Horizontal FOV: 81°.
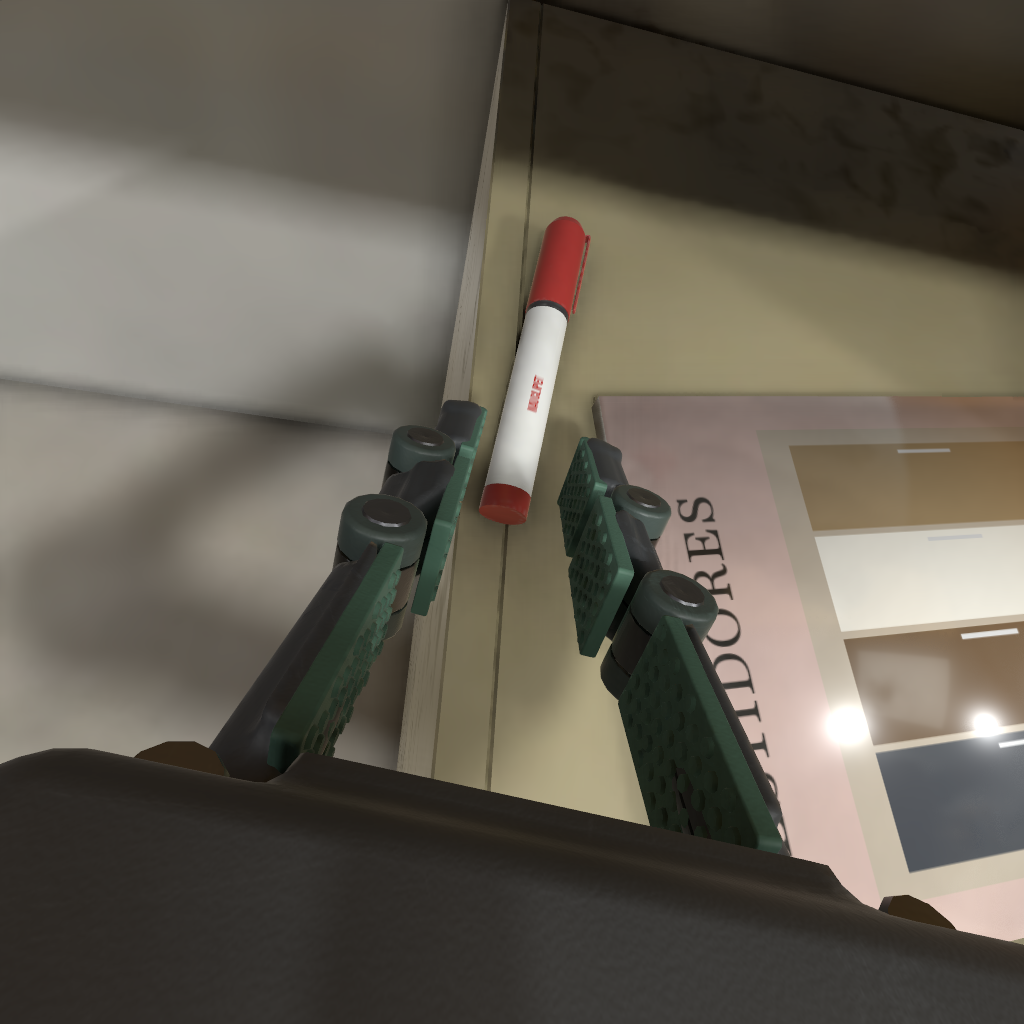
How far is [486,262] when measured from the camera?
0.256 m

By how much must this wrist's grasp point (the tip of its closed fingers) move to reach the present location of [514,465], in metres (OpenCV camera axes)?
(-0.002, -0.009, 0.038)

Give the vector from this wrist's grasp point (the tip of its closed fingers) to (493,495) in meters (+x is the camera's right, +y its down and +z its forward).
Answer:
(-0.009, 0.002, 0.034)

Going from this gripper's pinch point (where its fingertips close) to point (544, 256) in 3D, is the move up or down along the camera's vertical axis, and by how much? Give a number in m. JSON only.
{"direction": "up", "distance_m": 0.097}

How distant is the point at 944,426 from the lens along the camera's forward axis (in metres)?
0.263

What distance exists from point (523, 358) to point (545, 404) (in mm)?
20

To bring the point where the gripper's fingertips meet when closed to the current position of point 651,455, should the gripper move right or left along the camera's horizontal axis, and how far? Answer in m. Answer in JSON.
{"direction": "right", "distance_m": 0.050}

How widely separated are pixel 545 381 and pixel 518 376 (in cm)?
1.0

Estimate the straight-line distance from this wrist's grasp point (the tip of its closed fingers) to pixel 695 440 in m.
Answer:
0.097

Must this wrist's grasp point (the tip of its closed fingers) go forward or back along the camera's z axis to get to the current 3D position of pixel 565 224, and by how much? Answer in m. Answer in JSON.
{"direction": "forward", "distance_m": 0.078}

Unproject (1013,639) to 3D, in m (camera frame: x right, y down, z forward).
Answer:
(0.195, 0.050, 0.233)

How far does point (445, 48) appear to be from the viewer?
0.352 metres

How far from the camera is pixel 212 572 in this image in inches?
28.17

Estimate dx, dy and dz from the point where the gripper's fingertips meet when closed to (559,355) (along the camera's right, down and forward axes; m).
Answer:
(0.015, -0.053, 0.062)

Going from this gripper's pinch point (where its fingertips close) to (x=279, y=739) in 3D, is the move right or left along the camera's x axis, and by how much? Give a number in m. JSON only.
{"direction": "left", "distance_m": 0.029}

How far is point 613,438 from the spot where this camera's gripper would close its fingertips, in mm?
71

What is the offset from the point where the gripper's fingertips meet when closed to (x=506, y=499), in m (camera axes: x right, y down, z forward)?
(-0.005, 0.003, 0.033)

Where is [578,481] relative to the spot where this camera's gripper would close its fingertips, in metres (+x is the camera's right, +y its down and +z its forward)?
(0.016, -0.001, 0.001)

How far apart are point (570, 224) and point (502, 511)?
129 millimetres

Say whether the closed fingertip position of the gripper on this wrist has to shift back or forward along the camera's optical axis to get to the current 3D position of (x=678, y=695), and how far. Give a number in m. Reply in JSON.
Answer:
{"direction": "back", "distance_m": 0.072}
